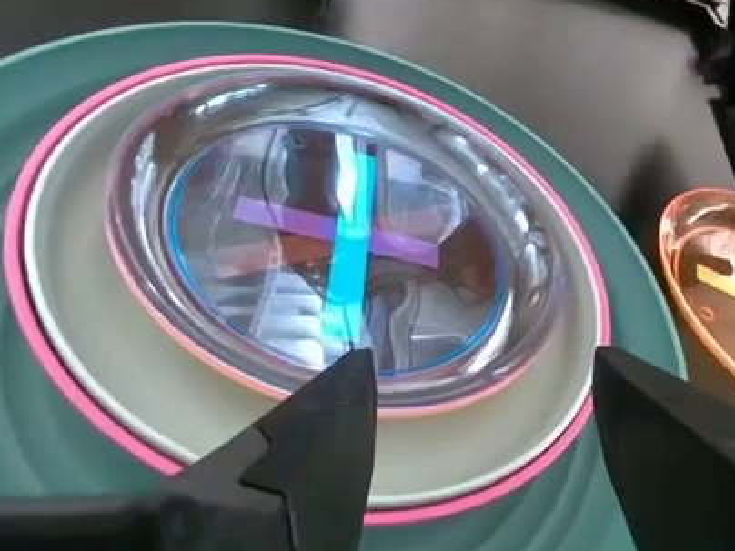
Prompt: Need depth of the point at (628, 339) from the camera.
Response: ~21.3cm.

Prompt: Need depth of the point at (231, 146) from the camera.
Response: ~21.9cm.

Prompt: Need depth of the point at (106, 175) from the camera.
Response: ~18.9cm.

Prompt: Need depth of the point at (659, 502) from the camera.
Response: ~7.7cm.

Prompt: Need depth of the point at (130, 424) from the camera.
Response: ~14.0cm.

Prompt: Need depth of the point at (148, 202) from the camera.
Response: ~18.9cm.

